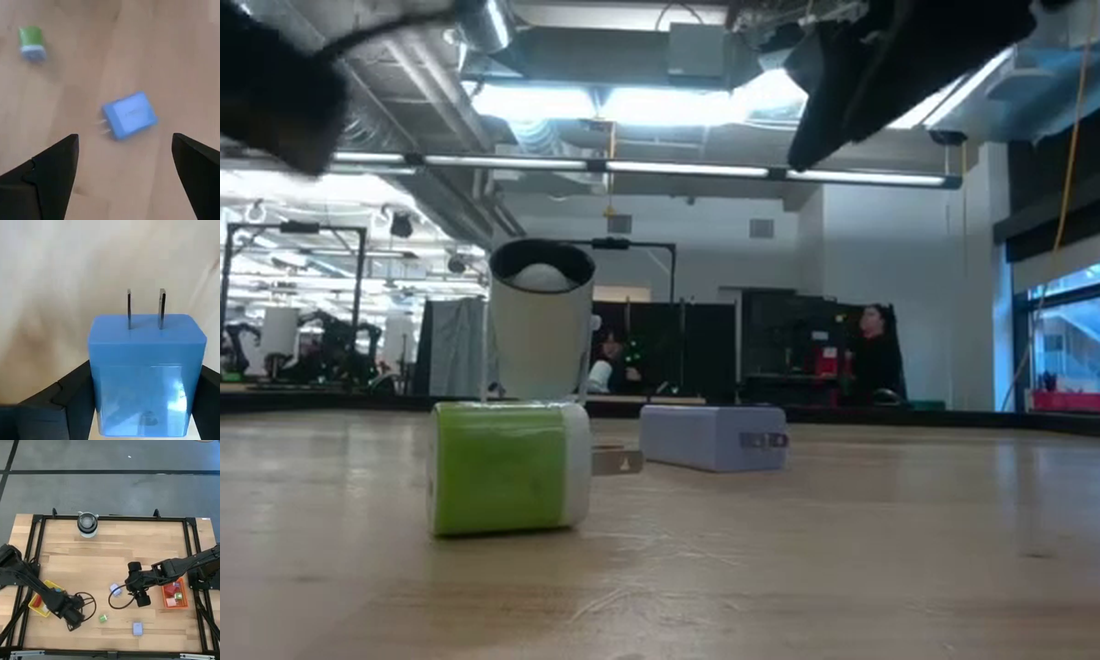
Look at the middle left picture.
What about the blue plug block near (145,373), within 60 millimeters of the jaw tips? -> yes
